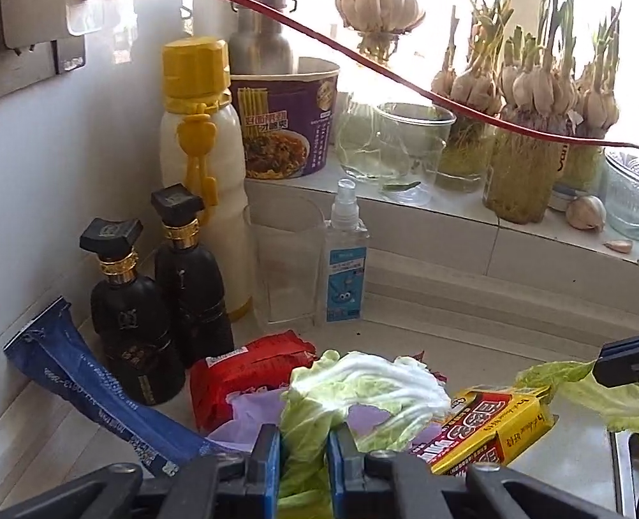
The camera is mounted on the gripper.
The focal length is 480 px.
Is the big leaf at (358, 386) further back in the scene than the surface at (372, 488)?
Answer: Yep
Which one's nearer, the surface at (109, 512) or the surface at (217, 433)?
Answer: The surface at (109, 512)
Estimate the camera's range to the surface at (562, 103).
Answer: About 34.0cm
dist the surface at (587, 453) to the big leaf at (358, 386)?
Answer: About 28.1cm
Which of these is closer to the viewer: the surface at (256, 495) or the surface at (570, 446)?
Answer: The surface at (256, 495)
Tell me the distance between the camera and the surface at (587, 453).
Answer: About 32.3cm
